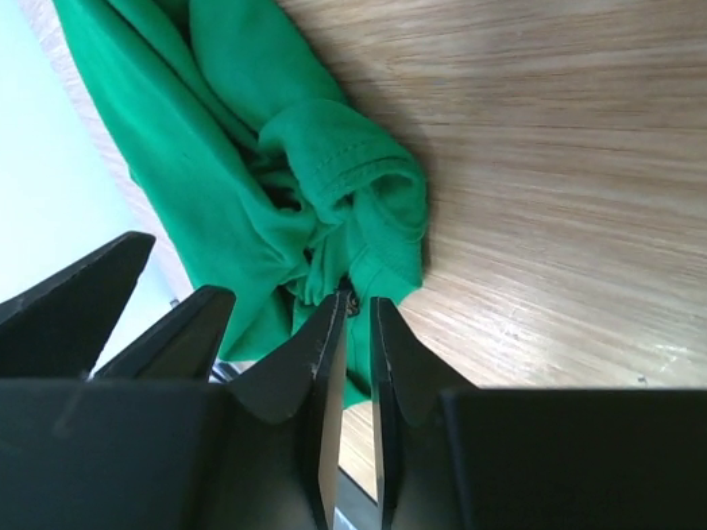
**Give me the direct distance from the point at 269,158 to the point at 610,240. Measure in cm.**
10.9 cm

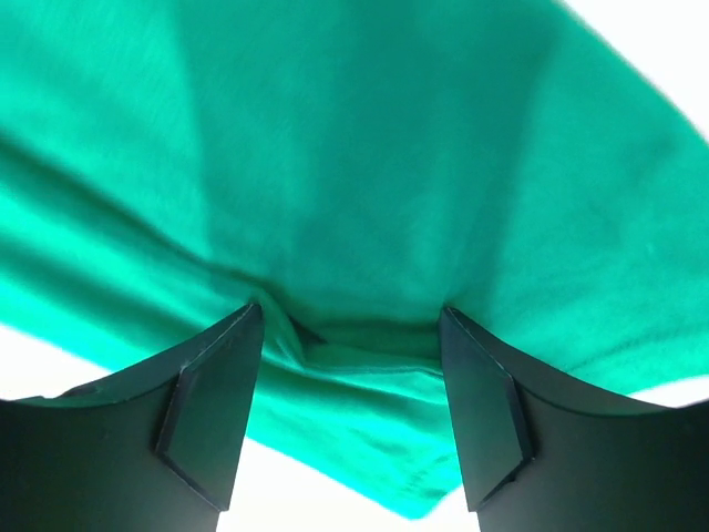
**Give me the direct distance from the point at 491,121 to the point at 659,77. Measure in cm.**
3.8 cm

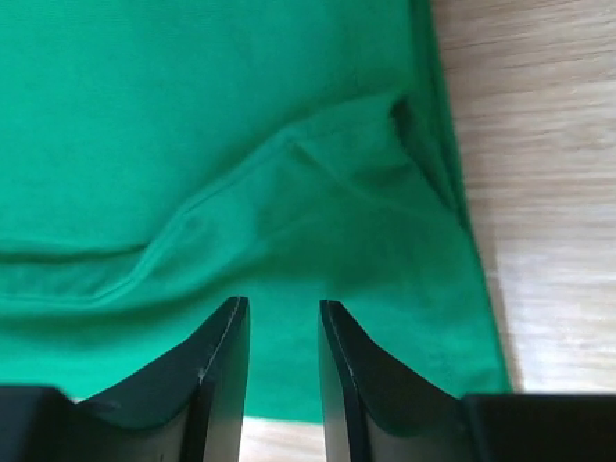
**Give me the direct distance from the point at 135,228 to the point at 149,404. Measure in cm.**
12.1 cm

